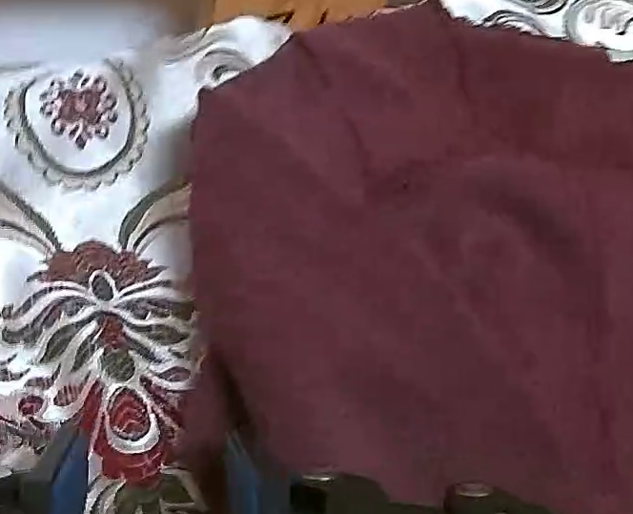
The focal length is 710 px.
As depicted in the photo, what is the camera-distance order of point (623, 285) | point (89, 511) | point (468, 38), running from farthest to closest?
point (468, 38), point (623, 285), point (89, 511)

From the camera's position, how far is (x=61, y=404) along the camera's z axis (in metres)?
0.196

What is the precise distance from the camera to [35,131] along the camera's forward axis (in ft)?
0.899

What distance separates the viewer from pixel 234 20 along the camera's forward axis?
1.233 ft

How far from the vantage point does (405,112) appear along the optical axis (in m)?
0.319

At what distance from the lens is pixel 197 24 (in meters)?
0.393

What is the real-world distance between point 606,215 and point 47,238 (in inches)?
8.97

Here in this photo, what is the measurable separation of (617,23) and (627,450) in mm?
247

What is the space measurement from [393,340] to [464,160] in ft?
0.332

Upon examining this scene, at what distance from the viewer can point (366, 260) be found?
23.7 cm

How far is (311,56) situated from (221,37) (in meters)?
0.059

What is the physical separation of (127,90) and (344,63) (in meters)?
0.103

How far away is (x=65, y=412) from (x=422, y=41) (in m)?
0.258

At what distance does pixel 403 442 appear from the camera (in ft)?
0.683

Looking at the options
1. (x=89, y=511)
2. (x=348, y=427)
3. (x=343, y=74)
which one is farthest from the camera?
(x=343, y=74)

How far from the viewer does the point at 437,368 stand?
0.751ft

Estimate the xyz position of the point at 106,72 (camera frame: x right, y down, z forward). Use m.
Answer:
(-0.095, -0.086, 0.311)

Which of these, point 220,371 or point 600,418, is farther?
point 600,418

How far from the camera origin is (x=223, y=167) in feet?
0.885

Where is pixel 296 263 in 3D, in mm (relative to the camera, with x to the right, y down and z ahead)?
(-6, 2, 227)

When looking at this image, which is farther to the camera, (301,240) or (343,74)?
(343,74)

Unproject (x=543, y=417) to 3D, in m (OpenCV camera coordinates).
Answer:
(0.082, 0.055, 0.238)

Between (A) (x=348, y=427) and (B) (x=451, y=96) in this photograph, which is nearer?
(A) (x=348, y=427)
